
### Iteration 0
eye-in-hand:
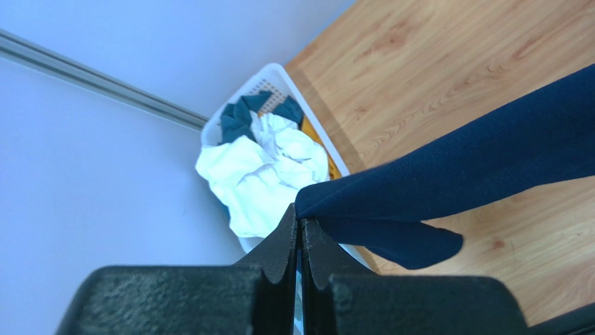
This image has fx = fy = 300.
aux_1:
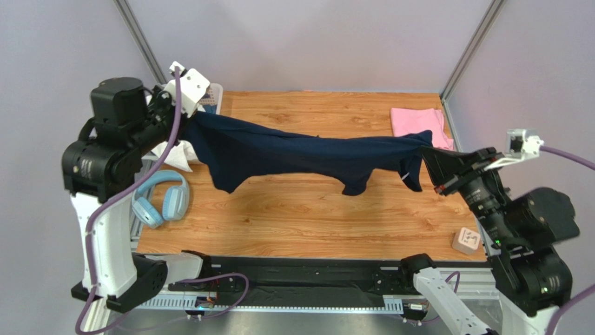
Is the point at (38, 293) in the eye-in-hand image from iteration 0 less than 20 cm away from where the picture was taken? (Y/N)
N


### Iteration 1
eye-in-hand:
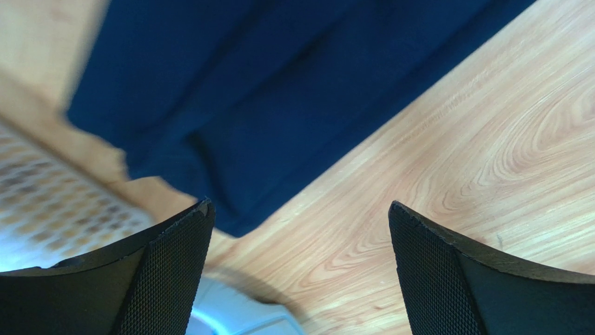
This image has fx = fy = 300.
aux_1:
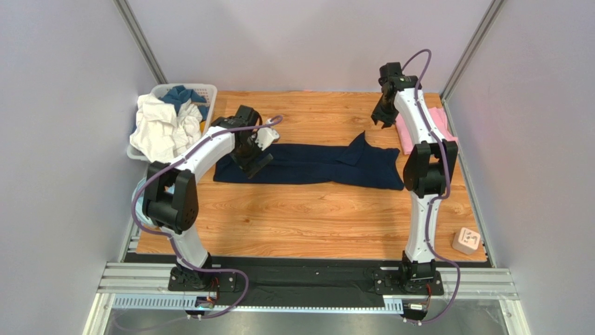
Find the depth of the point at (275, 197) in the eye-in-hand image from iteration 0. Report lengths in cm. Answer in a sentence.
The point at (275, 197) in the eye-in-hand image from iteration 0 sits about 57.5 cm away.

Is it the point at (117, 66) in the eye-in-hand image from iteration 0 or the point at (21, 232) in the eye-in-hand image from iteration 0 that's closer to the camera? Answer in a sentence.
The point at (21, 232) in the eye-in-hand image from iteration 0 is closest.

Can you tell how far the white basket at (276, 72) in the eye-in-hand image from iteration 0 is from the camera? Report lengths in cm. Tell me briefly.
65.2 cm from the camera.

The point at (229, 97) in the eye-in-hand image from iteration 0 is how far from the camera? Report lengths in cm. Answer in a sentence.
Its depth is about 79.5 cm.

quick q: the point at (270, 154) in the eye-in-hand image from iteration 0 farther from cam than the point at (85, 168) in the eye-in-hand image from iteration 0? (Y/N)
Y

